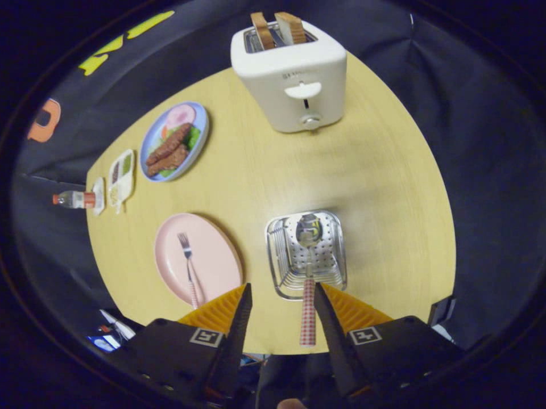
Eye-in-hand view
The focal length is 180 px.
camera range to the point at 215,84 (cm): 33.7
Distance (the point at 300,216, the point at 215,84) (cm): 41.3
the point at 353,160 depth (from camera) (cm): 26.1
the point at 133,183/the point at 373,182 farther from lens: point at 133,183
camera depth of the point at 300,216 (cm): 25.2
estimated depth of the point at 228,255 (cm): 28.8
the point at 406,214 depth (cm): 22.6
